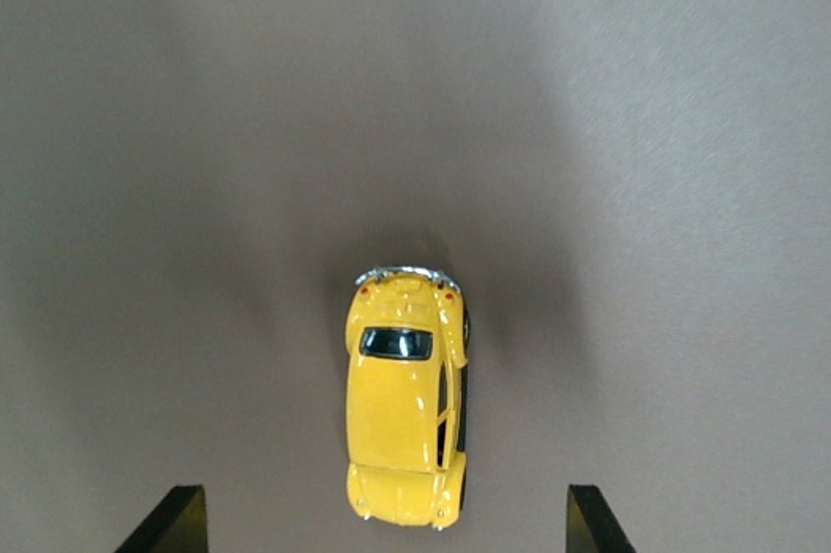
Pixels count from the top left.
1. How do I reposition the tool tip sideways and up or down so it's aimed at the yellow beetle car at (x=409, y=326) in m? Format: JSON Use signs: + is right and up.
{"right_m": 0.004, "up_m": 0.036}
